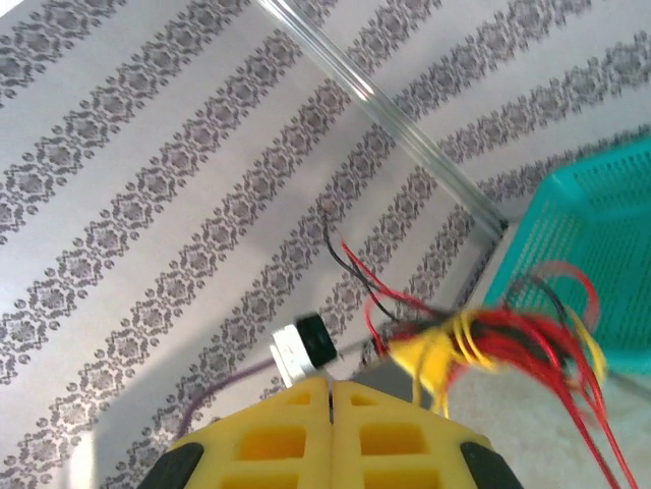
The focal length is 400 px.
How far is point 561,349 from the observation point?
214 mm

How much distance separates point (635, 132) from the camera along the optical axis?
1.981 feet

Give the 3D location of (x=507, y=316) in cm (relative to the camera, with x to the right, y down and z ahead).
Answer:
(10.8, 4.0, 23.8)

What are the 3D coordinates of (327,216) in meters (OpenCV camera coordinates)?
(0.002, -0.064, 0.800)

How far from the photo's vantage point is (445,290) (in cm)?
89.4

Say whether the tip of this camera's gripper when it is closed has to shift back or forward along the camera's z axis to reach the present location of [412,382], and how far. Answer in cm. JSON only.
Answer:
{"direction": "forward", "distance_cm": 15.5}

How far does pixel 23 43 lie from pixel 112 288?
40.6 cm

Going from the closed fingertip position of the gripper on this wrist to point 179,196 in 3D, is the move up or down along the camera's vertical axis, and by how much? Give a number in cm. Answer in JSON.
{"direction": "up", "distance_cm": 12.7}

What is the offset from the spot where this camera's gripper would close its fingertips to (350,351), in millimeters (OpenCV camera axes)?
(48, 169, 700)

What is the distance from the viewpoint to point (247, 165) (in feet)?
2.445

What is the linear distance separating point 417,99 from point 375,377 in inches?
26.69

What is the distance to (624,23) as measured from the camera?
19.78 inches

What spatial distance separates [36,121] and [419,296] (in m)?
0.764

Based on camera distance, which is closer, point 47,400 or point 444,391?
point 444,391

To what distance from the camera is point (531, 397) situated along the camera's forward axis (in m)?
0.566

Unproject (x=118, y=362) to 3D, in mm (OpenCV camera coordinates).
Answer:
(-333, 182, 638)

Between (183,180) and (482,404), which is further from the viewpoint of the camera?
(183,180)

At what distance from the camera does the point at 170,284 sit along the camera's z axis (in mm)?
677

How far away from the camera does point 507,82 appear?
65.6 centimetres

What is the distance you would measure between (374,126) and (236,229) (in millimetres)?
373

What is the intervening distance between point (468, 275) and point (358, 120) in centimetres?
42.9

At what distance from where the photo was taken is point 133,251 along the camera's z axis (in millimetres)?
659

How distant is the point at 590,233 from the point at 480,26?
1.250 ft

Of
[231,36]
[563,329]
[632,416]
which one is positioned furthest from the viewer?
[231,36]

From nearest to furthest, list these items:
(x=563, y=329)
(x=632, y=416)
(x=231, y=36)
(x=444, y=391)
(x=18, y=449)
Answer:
(x=563, y=329) → (x=444, y=391) → (x=632, y=416) → (x=18, y=449) → (x=231, y=36)

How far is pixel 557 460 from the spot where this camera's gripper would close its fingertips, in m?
0.529

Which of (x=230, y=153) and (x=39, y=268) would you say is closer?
(x=39, y=268)
